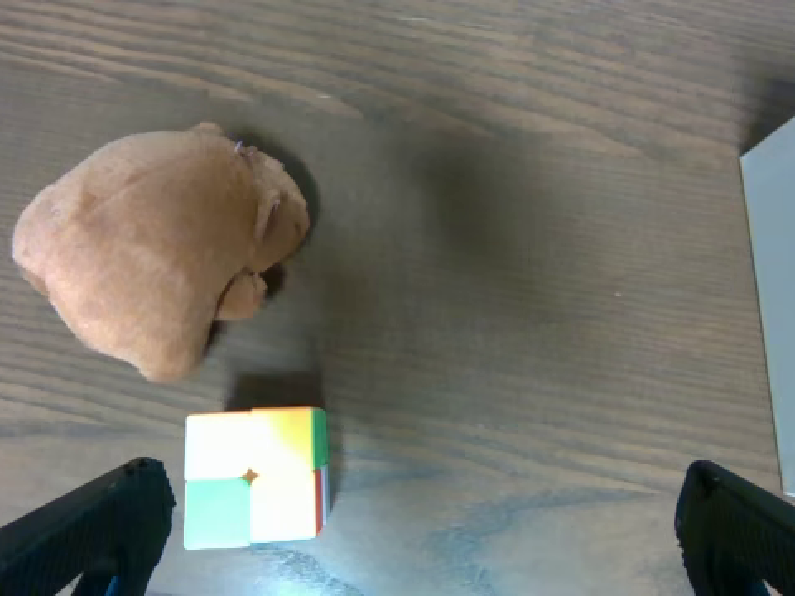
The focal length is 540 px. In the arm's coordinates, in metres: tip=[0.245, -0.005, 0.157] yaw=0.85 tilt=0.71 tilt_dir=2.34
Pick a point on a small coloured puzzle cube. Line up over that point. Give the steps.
Small coloured puzzle cube: at (255, 449)
Going straight down, the gripper lands at: (387, 457)
Error right in the image ~ -0.051 m
Error up in the image ~ 0.004 m
Image right, in the arm's axes = (cos(yaw), sin(yaw)) = (cos(0.85), sin(0.85)) = (0.660, 0.751)
Image up, in the arm's axes = (-sin(yaw), cos(yaw)) = (-0.751, 0.660)
Move = error right * image right + error up * image up = -0.051 * (0.660, 0.751) + 0.004 * (-0.751, 0.660) = (-0.037, -0.036) m
New position = tip + move = (0.245, -0.005) + (-0.037, -0.036) = (0.208, -0.041) m
Distance to move = sqrt((-0.037)**2 + (-0.036)**2) = 0.052 m
Lined up before moving (within 0.02 m)? 0.052 >= 0.02, so no
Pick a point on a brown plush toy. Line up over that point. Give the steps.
Brown plush toy: at (153, 234)
Going straight down, the gripper lands at: (387, 457)
Error right in the image ~ -0.088 m
Error up in the image ~ 0.079 m
Image right, in the arm's axes = (cos(yaw), sin(yaw)) = (cos(0.85), sin(0.85)) = (0.660, 0.751)
Image up, in the arm's axes = (-sin(yaw), cos(yaw)) = (-0.751, 0.660)
Move = error right * image right + error up * image up = -0.088 * (0.660, 0.751) + 0.079 * (-0.751, 0.660) = (-0.117, -0.014) m
New position = tip + move = (0.245, -0.005) + (-0.117, -0.014) = (0.128, -0.019) m
Distance to move = sqrt((-0.117)**2 + (-0.014)**2) = 0.118 m
Lined up before moving (within 0.02 m)? 0.118 >= 0.02, so no
